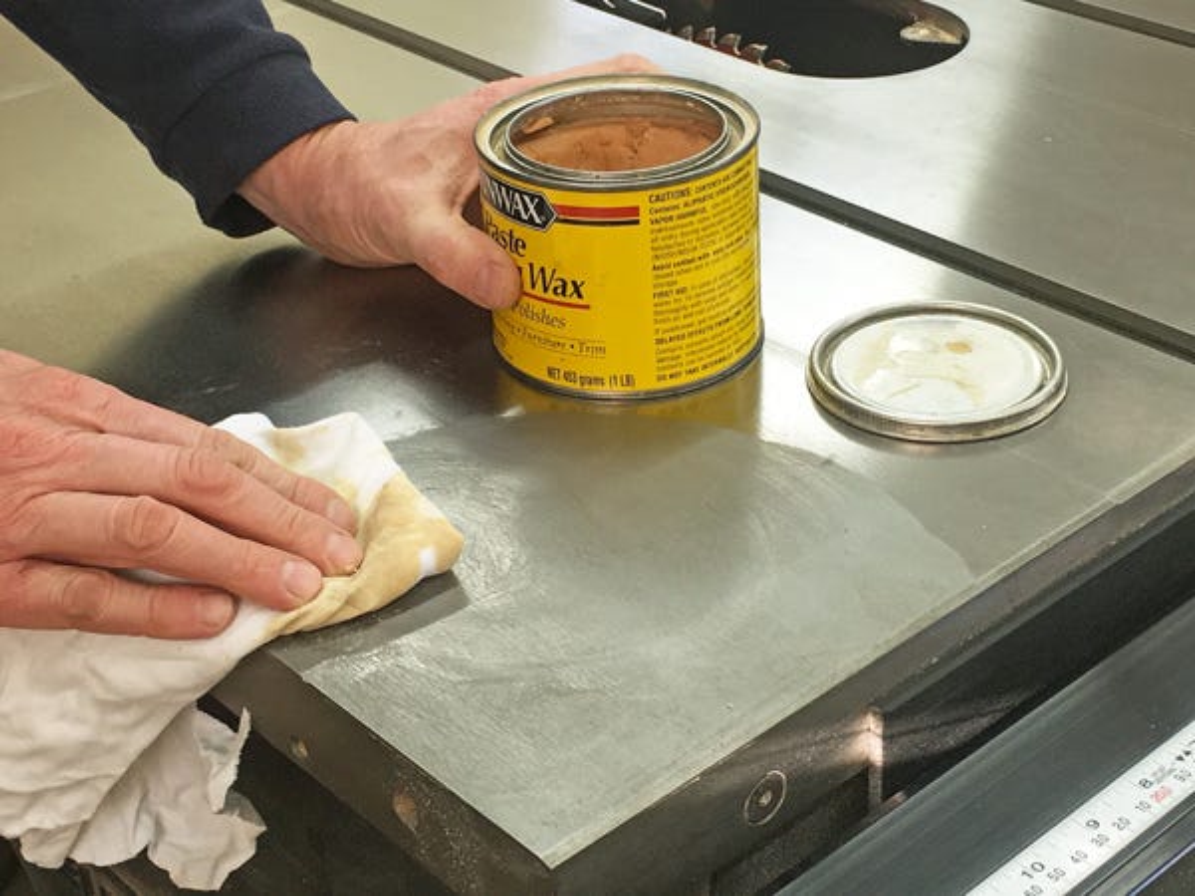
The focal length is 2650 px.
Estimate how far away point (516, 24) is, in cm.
131.5
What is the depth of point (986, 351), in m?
1.004
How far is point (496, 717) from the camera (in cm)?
84.7
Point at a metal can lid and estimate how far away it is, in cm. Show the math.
Pixel: (937, 373)
Edges: (807, 367), (1064, 375)
Size in pixels = √((1064 - 807)² + (375 - 367)²) = 257 px
Real size ≈ 9.6 cm
Depth = focal length × real size / size in pixels = 2650 × 9.6 / 257 = 99.0 cm
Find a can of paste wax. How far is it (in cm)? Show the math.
Pixel: (624, 231)
Edges: (604, 76), (648, 395)
Size in pixels = √((648 - 604)² + (395 - 76)²) = 322 px
Real size ≈ 11.8 cm
Depth = focal length × real size / size in pixels = 2650 × 11.8 / 322 = 97.1 cm
